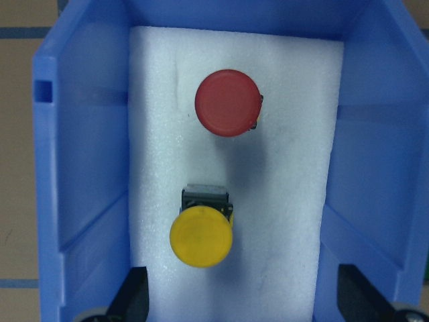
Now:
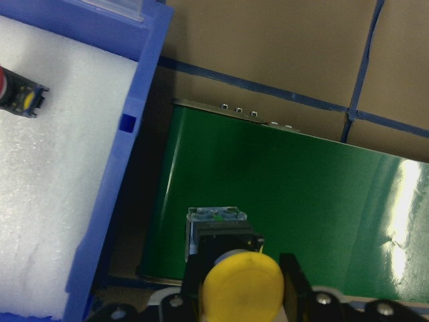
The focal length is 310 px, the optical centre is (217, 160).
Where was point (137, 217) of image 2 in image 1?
hidden
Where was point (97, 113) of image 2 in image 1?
[305, 110]
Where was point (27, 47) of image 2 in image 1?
[221, 55]
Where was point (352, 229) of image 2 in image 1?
out of view
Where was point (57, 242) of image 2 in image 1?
[285, 254]
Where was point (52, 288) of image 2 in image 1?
[286, 300]
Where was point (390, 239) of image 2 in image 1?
out of view
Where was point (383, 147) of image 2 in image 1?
out of view
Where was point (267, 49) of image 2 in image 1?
out of view
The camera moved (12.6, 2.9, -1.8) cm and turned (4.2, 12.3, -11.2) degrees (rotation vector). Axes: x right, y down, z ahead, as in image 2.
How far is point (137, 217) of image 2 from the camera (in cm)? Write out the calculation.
In image 1: hidden, so can't triangulate
Depth by eye ≈ 31.8 cm
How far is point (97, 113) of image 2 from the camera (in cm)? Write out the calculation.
In image 1: (305, 110)
Lens distortion: small
With the camera's turn undone = (305, 110) rotated by (-4.2, -12.3, 11.2) degrees = (242, 145)
Disparity in x = 242 - 97 = 145 px
Pixels from centre = 242 - 217 = 25 px
Depth = (focal length * move right - pixels from centre * move ahead) / disparity = (310 * 12.6 - 25 * (-1.8)) / 145 = (3906 - (-45)) / 145 = 3951 / 145 = 27.2 cm
